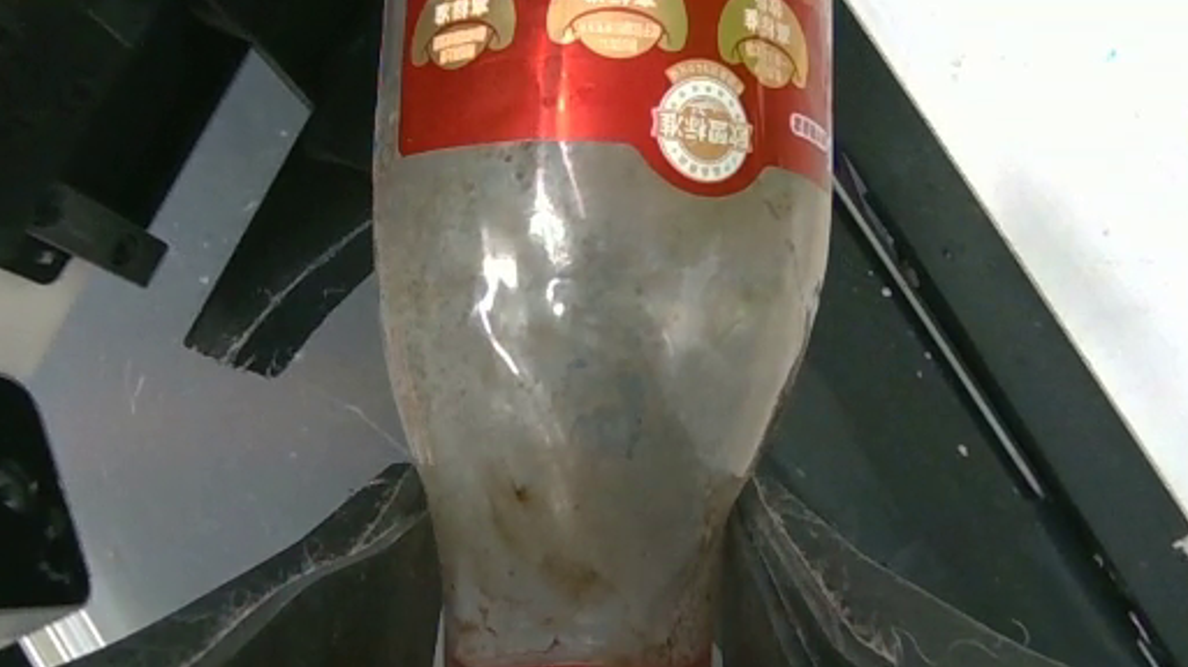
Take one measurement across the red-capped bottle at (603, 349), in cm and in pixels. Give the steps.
Real size ≈ 4.9 cm
Edges: (387, 349), (800, 349)
Apparent size = 800 - 387 = 413 px
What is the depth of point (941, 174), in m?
0.313
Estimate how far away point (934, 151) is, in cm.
31.2
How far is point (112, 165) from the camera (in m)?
0.162
